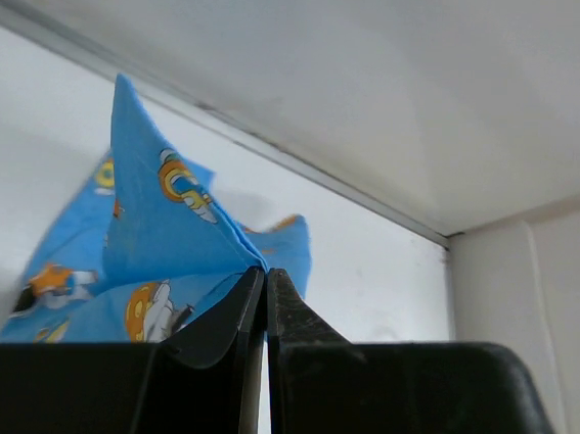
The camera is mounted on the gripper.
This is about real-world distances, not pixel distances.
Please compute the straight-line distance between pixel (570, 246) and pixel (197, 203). 30.0 inches
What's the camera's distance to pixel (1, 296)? 12.3 inches
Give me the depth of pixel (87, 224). 14.6 inches
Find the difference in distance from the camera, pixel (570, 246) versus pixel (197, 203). 21.2 inches
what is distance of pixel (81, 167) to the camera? 15.2 inches
